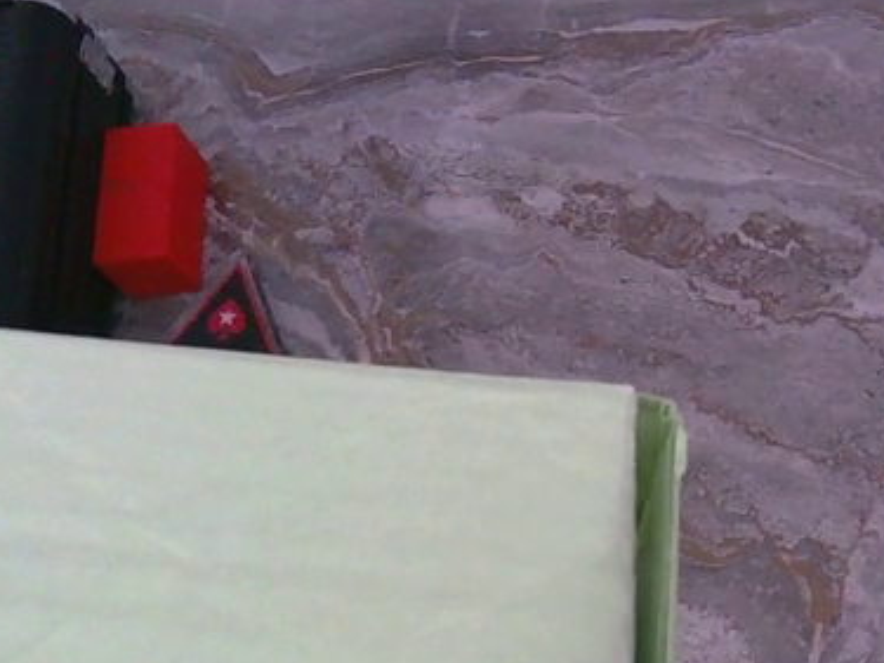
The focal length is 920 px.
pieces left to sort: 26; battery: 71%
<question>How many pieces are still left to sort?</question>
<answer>26 pieces</answer>
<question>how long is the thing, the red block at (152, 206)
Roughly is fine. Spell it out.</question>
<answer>Seven centimetres</answer>
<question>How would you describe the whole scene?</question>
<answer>The camera looks at a greyish-purple, stone-patterned surface with brown and pale veins. A big pale object with a green side covers much of the lower part of the view, partly hiding a black triangle with a red border and a red spade with a white star. A red block stands beside a black object at the left edge.</answer>
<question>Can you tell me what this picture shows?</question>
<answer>A large pale, whitish-green object fills the lower left of the view, with a red block, a dark triangular piece bearing a red spade, and a black object near it on a marbled surface.</answer>
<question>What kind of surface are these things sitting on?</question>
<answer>A greyish-purple, marble-patterned surface</answer>
